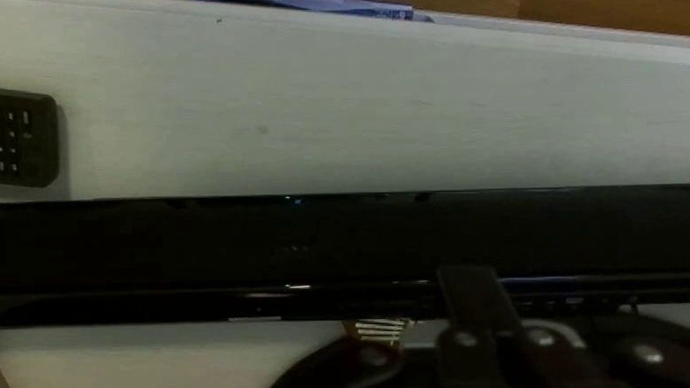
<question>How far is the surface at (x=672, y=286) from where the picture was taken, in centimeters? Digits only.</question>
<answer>35.4</answer>
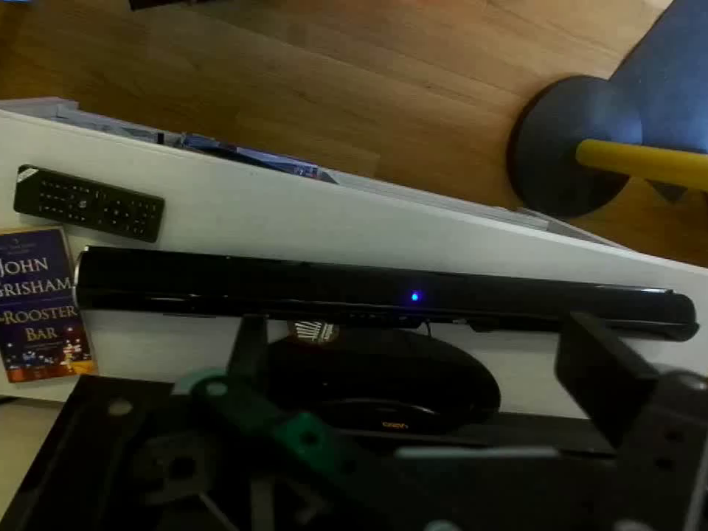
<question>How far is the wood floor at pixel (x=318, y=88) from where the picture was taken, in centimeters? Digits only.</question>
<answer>131.4</answer>
